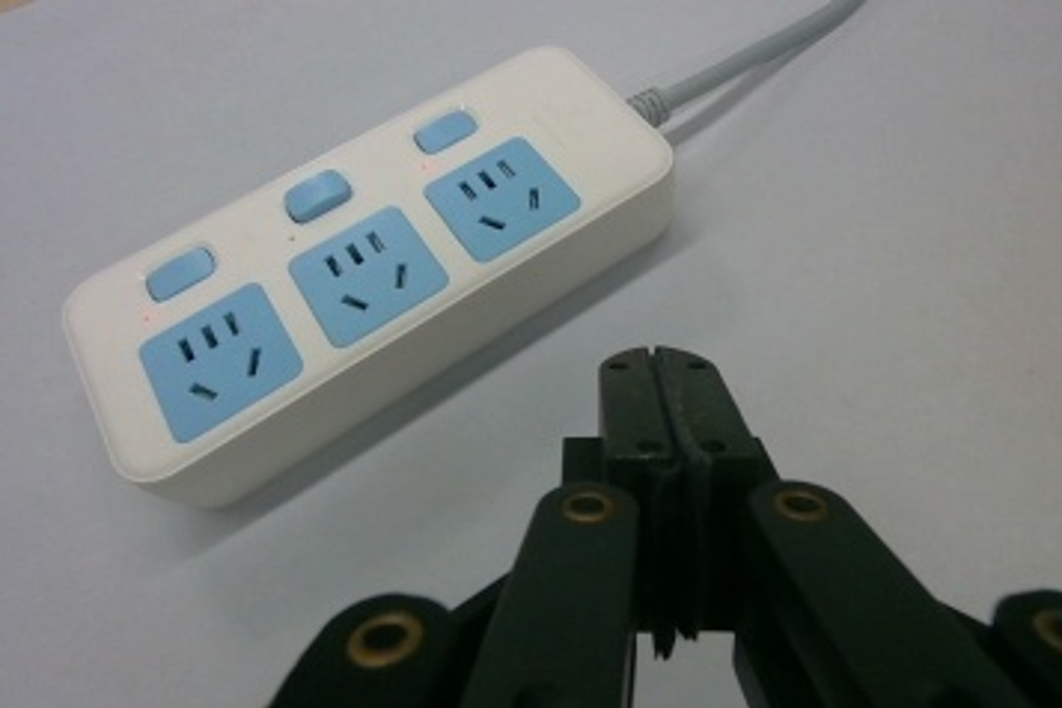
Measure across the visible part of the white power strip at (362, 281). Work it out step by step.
True span ≈ 16.4 cm
Edges: (98, 423), (649, 129)
Span in the image = √((649 − 98)² + (423 − 129)²) = 625 px
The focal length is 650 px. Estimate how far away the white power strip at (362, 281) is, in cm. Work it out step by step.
Distance = focal length × true span / span in the image = 650 × 16.4 / 625 = 17.1 cm
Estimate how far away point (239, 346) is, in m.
0.16
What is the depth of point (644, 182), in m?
0.18
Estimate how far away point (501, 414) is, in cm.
18.5
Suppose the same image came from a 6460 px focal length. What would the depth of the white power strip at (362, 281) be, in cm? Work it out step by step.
Distance = focal length × true span / span in the image = 6460 × 16.4 / 625 = 169.5 cm
